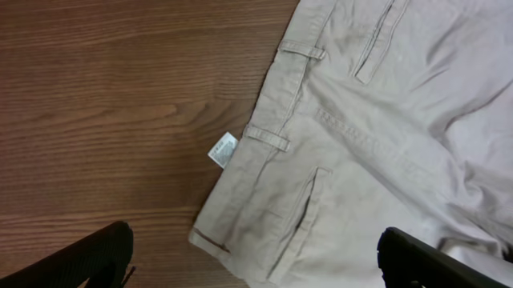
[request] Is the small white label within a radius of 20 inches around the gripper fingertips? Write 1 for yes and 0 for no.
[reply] 1
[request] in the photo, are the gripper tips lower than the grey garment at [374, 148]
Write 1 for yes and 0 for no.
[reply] 1.
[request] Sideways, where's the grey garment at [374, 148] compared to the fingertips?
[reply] Roughly 5.5 inches right.
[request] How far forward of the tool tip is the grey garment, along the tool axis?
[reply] Around 8.1 inches to go.
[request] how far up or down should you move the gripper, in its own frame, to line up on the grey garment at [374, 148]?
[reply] Move 2.7 inches down.
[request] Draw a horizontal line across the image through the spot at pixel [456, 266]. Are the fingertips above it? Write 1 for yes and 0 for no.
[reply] 1.
